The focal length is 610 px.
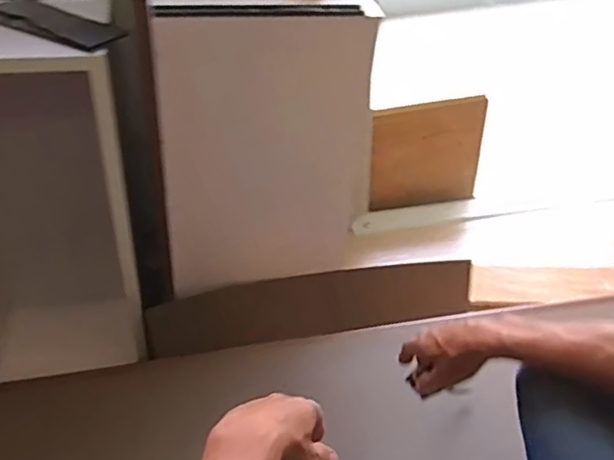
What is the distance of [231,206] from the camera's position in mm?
1031

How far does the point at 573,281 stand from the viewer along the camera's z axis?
1.368 metres

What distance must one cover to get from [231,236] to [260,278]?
111mm

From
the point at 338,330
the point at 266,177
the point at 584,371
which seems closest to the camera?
the point at 584,371

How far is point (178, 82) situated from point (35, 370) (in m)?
0.718

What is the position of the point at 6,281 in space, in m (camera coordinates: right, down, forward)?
(-0.570, 0.098, 1.128)

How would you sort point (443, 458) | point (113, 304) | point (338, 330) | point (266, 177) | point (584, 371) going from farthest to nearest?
1. point (113, 304)
2. point (338, 330)
3. point (266, 177)
4. point (443, 458)
5. point (584, 371)

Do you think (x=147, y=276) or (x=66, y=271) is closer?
(x=147, y=276)

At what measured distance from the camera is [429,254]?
67.18 inches

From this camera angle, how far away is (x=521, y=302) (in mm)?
1334

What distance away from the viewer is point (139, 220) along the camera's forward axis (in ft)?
3.490

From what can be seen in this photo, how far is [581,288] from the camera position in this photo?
4.473 ft

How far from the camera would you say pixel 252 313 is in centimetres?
113.1

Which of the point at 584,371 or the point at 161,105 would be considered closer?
the point at 584,371

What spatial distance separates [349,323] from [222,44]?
574mm

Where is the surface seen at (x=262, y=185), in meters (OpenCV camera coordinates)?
(-0.077, -0.077, 1.039)

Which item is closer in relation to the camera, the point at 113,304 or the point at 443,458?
the point at 443,458

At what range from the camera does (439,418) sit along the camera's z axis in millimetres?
855

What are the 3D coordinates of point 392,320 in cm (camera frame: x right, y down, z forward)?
(16.2, 17.1, 115.6)

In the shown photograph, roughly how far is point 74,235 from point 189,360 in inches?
13.68

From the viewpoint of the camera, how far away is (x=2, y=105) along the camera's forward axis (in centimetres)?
104.7

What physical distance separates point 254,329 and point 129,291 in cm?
24.0

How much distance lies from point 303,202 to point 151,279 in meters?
0.308
